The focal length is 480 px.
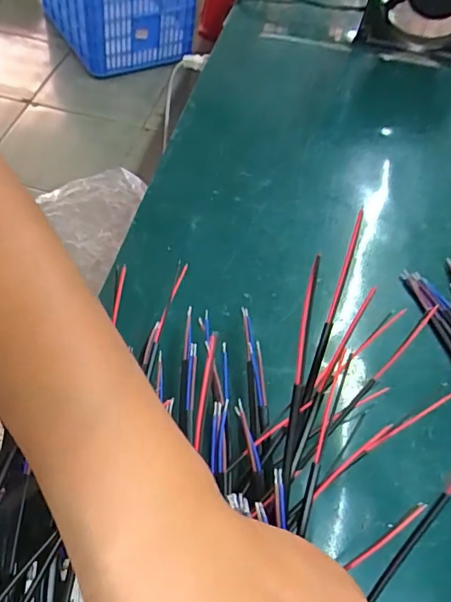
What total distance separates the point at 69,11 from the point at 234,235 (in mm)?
1940

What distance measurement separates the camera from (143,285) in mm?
319

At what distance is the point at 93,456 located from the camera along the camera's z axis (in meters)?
0.12

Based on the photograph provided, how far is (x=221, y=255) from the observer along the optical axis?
347 mm

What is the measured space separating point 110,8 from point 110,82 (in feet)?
0.72

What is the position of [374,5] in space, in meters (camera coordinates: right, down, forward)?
(0.138, -0.280, 0.583)

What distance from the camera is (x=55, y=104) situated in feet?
5.94

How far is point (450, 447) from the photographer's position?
0.930ft

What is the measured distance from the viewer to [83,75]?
2.06 metres

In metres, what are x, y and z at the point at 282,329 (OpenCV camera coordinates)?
(0.033, 0.024, 0.318)

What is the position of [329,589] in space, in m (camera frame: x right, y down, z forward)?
(0.032, 0.091, 0.139)

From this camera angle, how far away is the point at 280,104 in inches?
18.69

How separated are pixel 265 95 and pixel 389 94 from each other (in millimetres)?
125

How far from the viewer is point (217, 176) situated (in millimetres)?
397

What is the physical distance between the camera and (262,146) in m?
0.43
